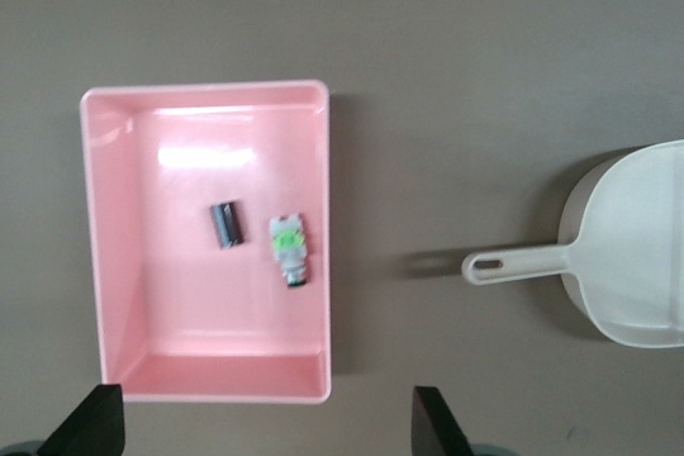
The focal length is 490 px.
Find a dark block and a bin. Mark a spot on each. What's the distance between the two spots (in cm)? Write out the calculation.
Dark block: at (224, 226), depth ≈ 57.0 cm
Bin: at (112, 300), depth ≈ 52.5 cm
Difference across the image ≈ 14.0 cm
Depth difference = 57.0 - 52.5 = 4.5 cm
Total distance = √(difference across the image² + depth difference²) = √(14.0² + 4.5²) = 14.7 cm
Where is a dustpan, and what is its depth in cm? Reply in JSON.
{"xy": [637, 250], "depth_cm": 56.3}
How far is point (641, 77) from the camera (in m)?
0.545
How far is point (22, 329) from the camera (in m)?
0.618
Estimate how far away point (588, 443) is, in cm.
59.8
